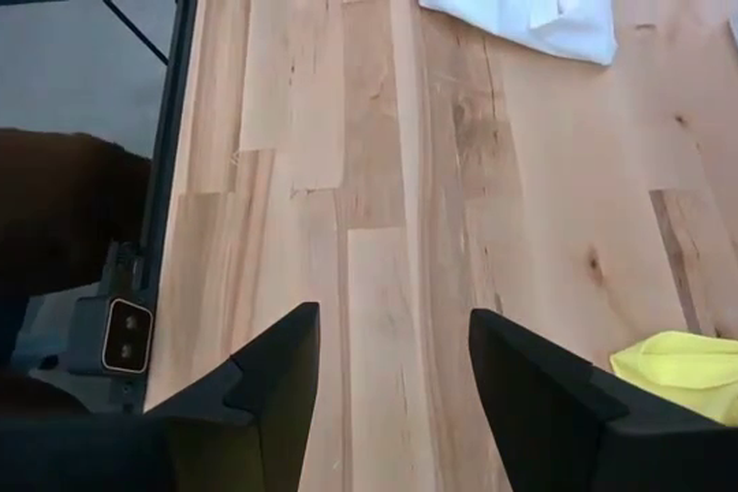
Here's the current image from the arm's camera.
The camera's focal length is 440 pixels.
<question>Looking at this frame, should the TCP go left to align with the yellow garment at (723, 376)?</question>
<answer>No</answer>
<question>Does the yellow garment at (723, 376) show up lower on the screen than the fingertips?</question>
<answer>Yes</answer>
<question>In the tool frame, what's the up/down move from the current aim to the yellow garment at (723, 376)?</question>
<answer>10.9 centimeters down</answer>
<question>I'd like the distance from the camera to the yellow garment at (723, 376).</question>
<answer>26.3 centimeters</answer>
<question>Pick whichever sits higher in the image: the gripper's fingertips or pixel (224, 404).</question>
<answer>The gripper's fingertips</answer>
